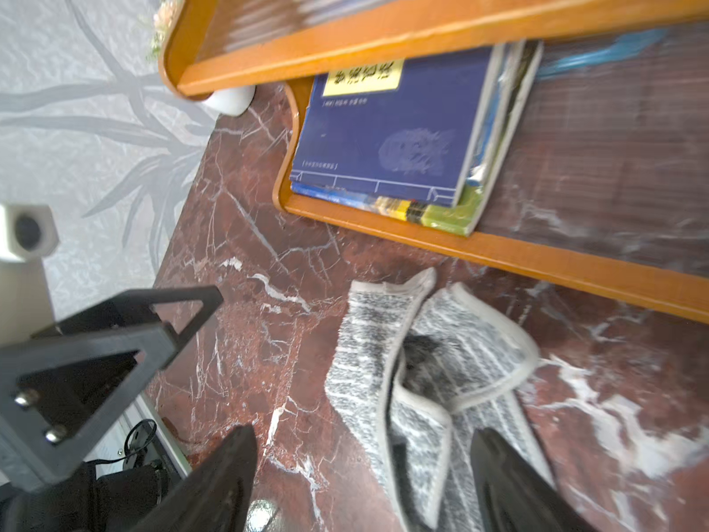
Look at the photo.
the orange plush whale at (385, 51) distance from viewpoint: orange plush whale not found
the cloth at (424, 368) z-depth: 9 inches
